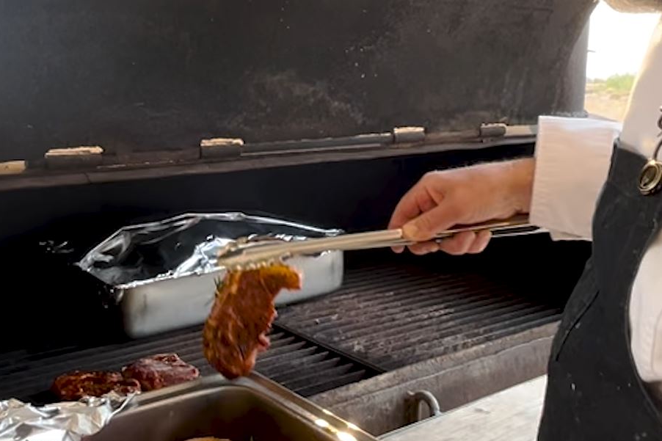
What's the z-distance of the shirt cuff located at <571, 173> from the camera?
[A] 3.0 meters
[B] 1.6 meters
B
Tell me which of the metal tray located at <201, 296> and the metal tong located at <353, 241> is more distant from the lens.
[A] the metal tong
[B] the metal tray
B
The foil-lined pan located at <191, 267> and pixel <599, 334>: which one is nearer to the camera?
[A] pixel <599, 334>
[B] the foil-lined pan located at <191, 267>
A
What's the camera depth reading for the grilled steak located at <244, 317>?
[A] 1.6 meters
[B] 0.2 meters
[C] 0.5 meters
[D] 0.9 meters
A
Please report the distance between the lens and pixel <577, 381>.
[A] 2.8 meters
[B] 1.4 meters
[C] 5.8 meters
[D] 0.7 meters
B
From the camera's point of view, is pixel <279, 58> more than 2.9 meters away?
[A] No
[B] Yes
A
For this image, determine the depth of pixel <45, 352>.
[A] 4.7 meters
[B] 2.0 meters
[C] 3.1 meters
B
